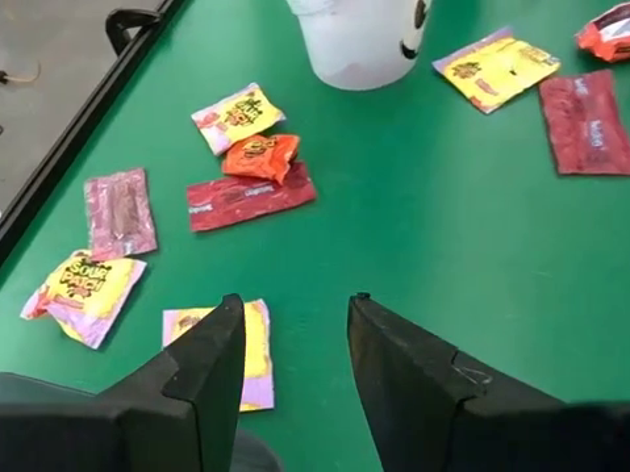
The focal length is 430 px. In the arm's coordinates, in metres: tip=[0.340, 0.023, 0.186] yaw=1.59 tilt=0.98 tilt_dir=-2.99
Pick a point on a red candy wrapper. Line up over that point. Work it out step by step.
Red candy wrapper: at (589, 137)
Spot straight below the gripper: (333, 446)
Gap right in the image ≈ 0.225 m
Gap up in the image ≈ 0.214 m
Image right, in the arm's axes = (cos(yaw), sin(yaw)) = (cos(1.59), sin(1.59)) = (-0.019, 1.000)
Image up, in the arm's axes = (-sin(yaw), cos(yaw)) = (-1.000, -0.019)
Move = gap right × image right + gap up × image up = 0.225 × (-0.019, 1.000) + 0.214 × (-1.000, -0.019) = (-0.218, 0.221) m
Target = tip + move = (0.340, 0.023) + (-0.218, 0.221) = (0.122, 0.244) m
Length of the move = √((-0.218)² + 0.221²) = 0.310 m
Lined up before the move (within 0.02 m)? 0.310 ≥ 0.02, so no
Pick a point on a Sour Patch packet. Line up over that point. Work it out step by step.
Sour Patch packet: at (80, 295)
Spot straight below the gripper: (333, 446)
Gap right in the image ≈ -0.195 m
Gap up in the image ≈ 0.117 m
Image right, in the arm's axes = (cos(yaw), sin(yaw)) = (cos(1.59), sin(1.59)) = (-0.019, 1.000)
Image up, in the arm's axes = (-sin(yaw), cos(yaw)) = (-1.000, -0.019)
Move = gap right × image right + gap up × image up = -0.195 × (-0.019, 1.000) + 0.117 × (-1.000, -0.019) = (-0.113, -0.197) m
Target = tip + move = (0.340, 0.023) + (-0.113, -0.197) = (0.227, -0.174) m
Length of the move = √((-0.113)² + (-0.197)²) = 0.227 m
Lined up before the move (within 0.02 m)? 0.227 ≥ 0.02, so no
